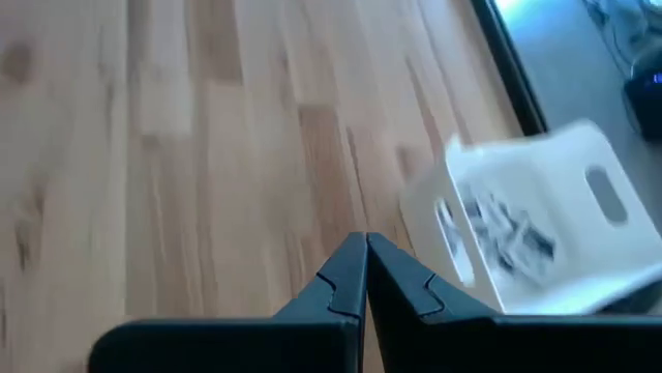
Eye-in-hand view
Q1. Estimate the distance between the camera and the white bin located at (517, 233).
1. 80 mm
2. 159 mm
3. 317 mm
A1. 3. 317 mm

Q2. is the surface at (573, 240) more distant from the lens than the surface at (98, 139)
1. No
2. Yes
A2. 2. Yes

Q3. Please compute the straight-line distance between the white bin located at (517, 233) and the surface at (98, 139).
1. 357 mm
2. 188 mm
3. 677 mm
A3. 1. 357 mm

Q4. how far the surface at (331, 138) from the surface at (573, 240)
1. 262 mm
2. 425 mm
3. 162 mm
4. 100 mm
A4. 1. 262 mm

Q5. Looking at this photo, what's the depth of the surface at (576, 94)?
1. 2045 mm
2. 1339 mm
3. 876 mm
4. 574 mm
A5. 1. 2045 mm

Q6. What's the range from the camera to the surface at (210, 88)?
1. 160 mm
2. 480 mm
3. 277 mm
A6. 3. 277 mm

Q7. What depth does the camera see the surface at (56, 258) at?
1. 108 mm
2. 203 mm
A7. 2. 203 mm

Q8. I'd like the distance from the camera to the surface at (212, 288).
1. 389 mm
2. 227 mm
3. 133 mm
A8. 2. 227 mm

